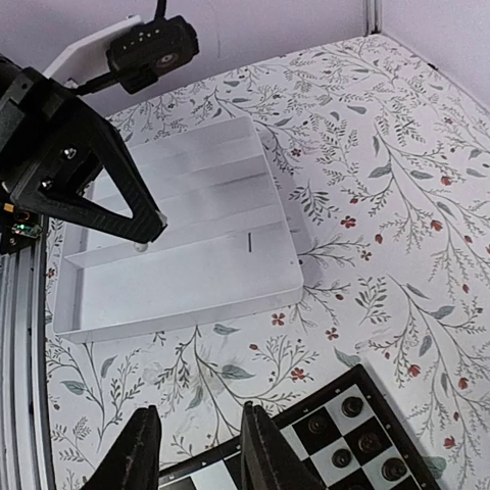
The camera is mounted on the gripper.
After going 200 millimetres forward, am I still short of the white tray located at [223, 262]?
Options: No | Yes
Yes

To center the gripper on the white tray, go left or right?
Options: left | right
right

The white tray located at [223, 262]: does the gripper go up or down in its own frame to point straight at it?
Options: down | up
down

